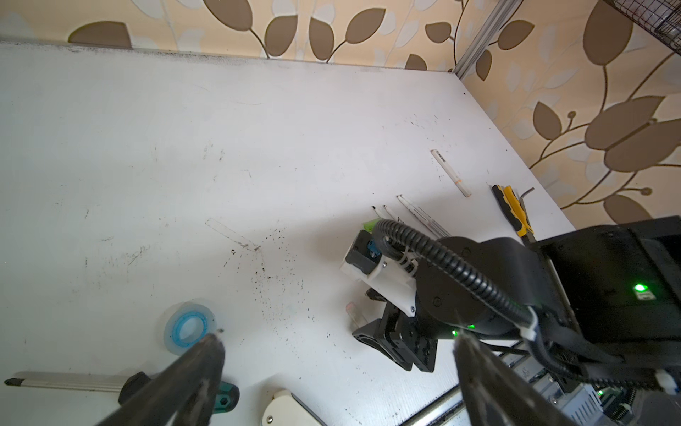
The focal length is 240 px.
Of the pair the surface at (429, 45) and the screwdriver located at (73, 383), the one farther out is the surface at (429, 45).
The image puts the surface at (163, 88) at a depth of 444 mm.
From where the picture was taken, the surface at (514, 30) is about 716 mm away.
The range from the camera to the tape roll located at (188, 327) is 284 mm.
